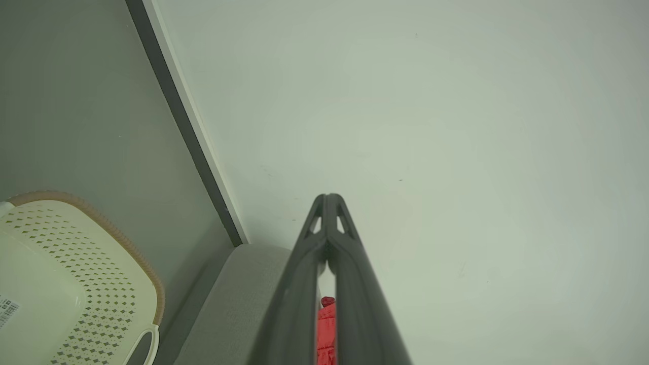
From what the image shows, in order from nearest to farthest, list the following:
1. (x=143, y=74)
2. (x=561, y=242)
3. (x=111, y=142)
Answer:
(x=111, y=142) < (x=143, y=74) < (x=561, y=242)

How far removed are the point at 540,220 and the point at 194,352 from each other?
0.934m

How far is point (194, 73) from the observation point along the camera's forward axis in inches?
22.03

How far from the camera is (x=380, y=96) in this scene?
581 millimetres

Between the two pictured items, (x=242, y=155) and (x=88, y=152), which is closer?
(x=88, y=152)

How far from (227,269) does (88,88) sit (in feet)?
1.724

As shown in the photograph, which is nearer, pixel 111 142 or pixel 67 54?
pixel 67 54

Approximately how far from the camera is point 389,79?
0.559 meters

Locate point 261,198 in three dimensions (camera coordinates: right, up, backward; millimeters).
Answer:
(-200, -18, -756)

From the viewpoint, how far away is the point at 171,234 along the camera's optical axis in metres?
0.654

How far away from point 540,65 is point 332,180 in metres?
0.553

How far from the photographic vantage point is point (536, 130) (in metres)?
0.558

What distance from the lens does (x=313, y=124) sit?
62.3cm

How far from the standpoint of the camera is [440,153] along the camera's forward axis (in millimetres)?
626

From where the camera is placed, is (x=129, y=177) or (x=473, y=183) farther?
(x=473, y=183)

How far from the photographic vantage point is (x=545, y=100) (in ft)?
1.776

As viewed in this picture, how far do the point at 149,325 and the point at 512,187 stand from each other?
849mm

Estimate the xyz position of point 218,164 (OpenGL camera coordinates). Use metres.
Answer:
(-0.306, 0.081, -0.693)

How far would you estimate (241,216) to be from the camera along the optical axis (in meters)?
0.799

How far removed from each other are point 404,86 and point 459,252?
52.0 cm

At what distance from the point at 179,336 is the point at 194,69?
2.091 feet

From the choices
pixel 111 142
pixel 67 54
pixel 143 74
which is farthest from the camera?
pixel 143 74

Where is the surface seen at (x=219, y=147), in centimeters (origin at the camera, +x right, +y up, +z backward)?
(-29.1, 12.3, -66.4)
